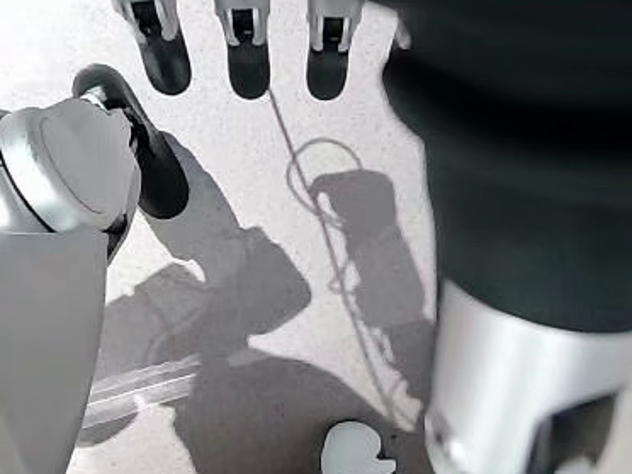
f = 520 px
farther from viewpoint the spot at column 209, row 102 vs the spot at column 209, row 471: the spot at column 209, row 471
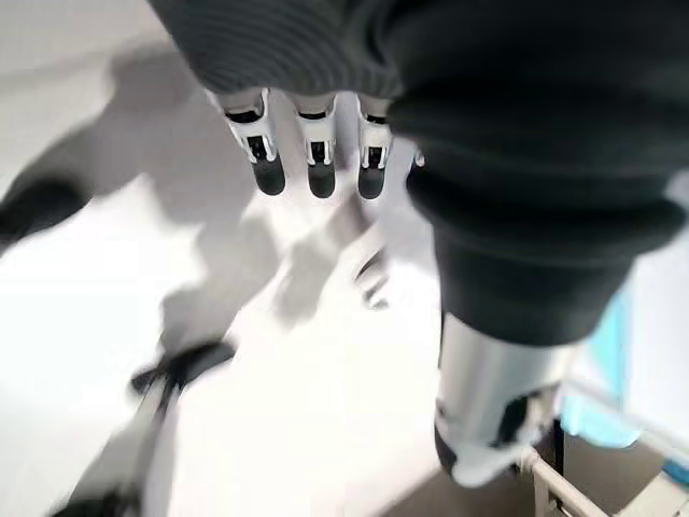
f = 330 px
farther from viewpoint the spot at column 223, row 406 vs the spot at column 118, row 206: the spot at column 223, row 406
